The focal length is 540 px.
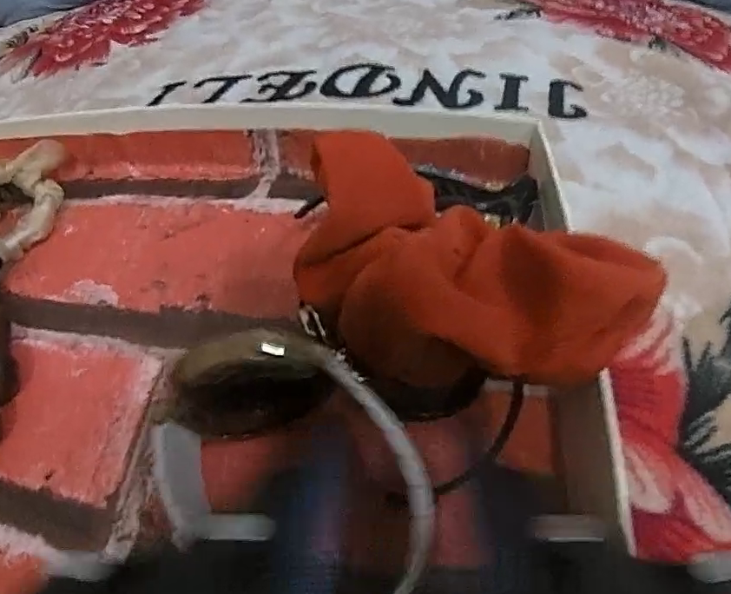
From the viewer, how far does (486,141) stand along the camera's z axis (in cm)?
21.6

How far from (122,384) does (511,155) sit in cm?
17.6

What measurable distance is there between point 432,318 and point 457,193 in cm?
11.1

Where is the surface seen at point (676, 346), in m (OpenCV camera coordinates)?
(0.109, 0.018, 0.165)

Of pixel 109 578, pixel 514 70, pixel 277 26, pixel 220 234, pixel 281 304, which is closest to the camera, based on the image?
pixel 109 578

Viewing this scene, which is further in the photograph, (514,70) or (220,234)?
(514,70)

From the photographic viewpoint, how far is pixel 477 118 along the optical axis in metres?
0.212

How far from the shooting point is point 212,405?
0.400ft

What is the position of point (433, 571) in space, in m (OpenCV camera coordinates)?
(0.016, 0.068, 0.119)

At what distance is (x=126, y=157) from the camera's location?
0.242m

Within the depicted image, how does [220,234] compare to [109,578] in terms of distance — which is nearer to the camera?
[109,578]

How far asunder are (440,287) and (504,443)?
0.062 meters

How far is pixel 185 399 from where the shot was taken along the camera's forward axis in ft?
0.391

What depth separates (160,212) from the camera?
0.221 meters

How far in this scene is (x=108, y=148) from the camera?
0.785ft

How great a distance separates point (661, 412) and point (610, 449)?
0.191 ft

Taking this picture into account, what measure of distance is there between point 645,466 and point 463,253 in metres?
0.088

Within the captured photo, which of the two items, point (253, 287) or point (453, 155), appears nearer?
point (253, 287)

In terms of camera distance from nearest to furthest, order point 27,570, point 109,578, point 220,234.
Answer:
point 109,578, point 27,570, point 220,234

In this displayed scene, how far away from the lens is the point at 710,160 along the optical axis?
0.786 feet

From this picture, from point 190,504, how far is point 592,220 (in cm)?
18.8

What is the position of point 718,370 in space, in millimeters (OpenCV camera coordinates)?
(123, 26, 156)

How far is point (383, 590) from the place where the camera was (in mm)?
116
